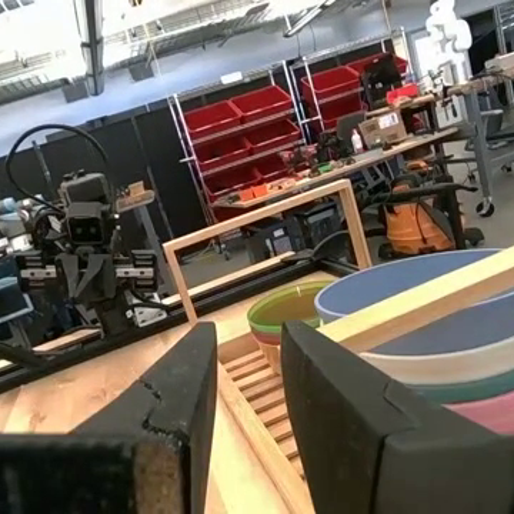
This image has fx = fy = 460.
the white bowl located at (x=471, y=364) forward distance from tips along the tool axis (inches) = 5
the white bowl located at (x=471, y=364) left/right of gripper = right
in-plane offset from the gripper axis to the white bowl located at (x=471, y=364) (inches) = 6 to the right, 4 down
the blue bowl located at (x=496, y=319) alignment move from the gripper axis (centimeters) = 16 to the right, 7 down
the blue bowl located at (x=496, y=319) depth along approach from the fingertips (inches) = 5
